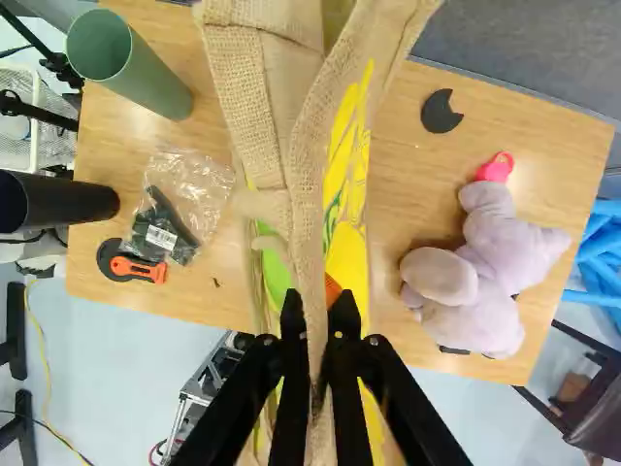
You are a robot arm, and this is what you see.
### Planning a pinch grasp on the green cup at (107, 50): how wide is it?
a) 0.045m
b) 0.027m
c) 0.075m
d) 0.016m
c)

### What's the length of the vector from the plastic packet at (186, 186) to the green cup at (107, 50)?
a) 0.218m
b) 0.131m
a)

### Which one is less deep in the scene, the green cup at (107, 50) or the plastic packet at (186, 186)?
a) the plastic packet
b) the green cup
b)

### To pick up the plastic packet at (186, 186), how wide is it across?
a) 0.082m
b) 0.152m
b)

### Check the length of the plastic packet at (186, 186).
a) 0.147m
b) 0.224m
b)

